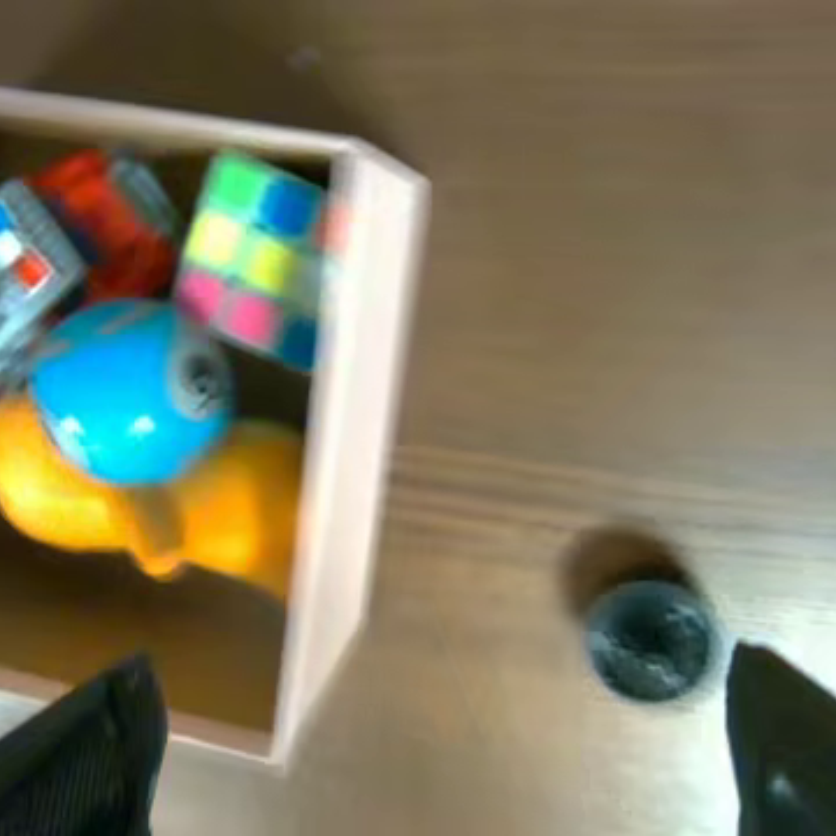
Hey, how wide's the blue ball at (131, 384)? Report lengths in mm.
58 mm

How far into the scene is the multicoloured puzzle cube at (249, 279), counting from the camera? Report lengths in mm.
248 mm

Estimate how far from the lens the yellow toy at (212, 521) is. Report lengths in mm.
255 mm

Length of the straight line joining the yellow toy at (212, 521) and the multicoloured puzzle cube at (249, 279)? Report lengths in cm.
8.2 cm

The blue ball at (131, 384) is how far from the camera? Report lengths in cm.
23.1 cm

